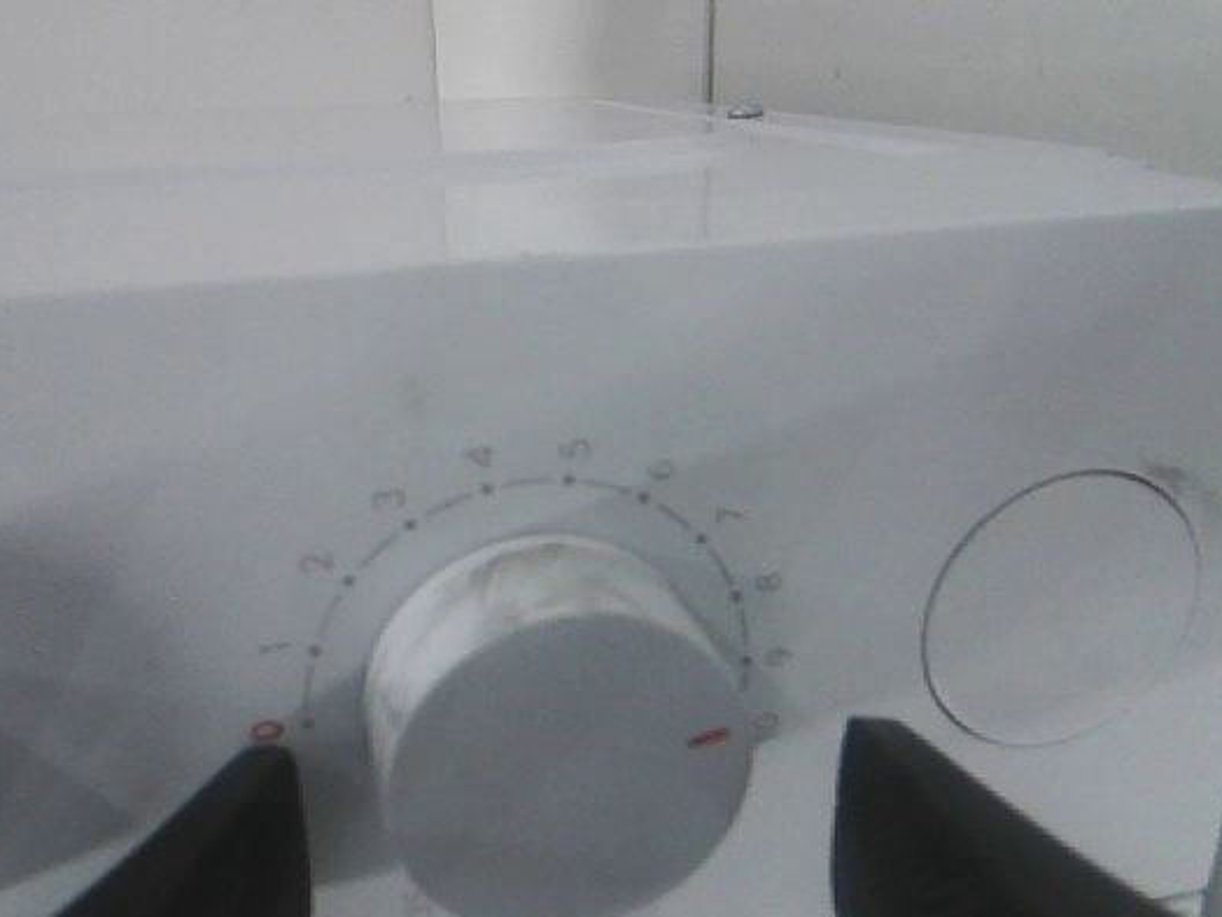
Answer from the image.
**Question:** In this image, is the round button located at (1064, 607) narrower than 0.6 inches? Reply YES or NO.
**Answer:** NO

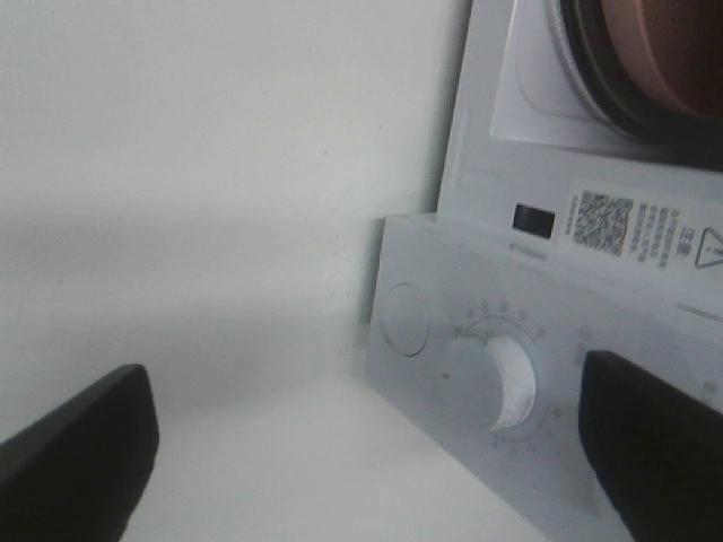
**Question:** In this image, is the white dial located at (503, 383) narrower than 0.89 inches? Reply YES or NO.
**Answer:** NO

